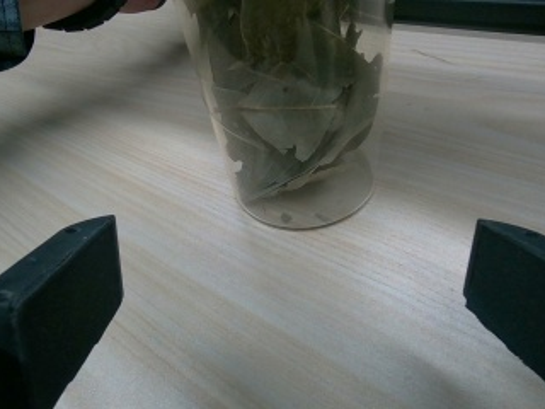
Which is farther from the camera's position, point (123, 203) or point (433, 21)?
point (433, 21)

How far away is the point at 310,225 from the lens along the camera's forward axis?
149mm

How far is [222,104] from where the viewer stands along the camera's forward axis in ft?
0.398

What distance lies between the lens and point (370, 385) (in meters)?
0.109

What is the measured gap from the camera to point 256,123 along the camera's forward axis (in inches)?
4.77

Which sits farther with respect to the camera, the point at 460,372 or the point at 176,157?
the point at 176,157

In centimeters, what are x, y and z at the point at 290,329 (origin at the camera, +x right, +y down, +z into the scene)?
(0.6, 4.2, 12.3)

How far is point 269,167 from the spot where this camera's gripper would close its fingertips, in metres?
0.030

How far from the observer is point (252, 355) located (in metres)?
0.119

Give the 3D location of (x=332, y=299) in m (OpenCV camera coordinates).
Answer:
(0.021, 0.033, 0.129)

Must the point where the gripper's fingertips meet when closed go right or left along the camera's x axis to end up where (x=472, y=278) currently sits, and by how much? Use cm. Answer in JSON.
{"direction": "right", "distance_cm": 4.4}

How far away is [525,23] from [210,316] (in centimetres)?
24.5

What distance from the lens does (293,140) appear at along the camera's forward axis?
12.5 centimetres

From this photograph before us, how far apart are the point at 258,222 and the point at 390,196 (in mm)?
56

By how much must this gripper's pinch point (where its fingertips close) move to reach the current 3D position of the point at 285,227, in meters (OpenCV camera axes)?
(0.001, 0.003, 0.040)

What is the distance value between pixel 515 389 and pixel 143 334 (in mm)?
115

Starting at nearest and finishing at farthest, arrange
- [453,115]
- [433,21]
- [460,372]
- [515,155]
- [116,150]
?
[460,372] < [515,155] < [453,115] < [116,150] < [433,21]

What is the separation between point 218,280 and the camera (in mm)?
140

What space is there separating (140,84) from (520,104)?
23.0cm

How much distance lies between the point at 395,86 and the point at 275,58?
0.419 ft

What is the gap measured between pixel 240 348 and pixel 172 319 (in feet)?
0.092

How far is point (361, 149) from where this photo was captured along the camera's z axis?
0.136 m

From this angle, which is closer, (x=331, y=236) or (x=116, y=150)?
(x=331, y=236)

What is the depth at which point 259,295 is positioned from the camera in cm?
13.4

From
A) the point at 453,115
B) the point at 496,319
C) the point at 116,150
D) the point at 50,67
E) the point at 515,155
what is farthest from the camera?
the point at 50,67

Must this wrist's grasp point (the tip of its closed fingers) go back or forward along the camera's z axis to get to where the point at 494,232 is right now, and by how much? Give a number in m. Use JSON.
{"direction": "back", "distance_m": 0.030}

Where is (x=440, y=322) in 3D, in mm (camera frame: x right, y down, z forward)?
(53, 37, 118)
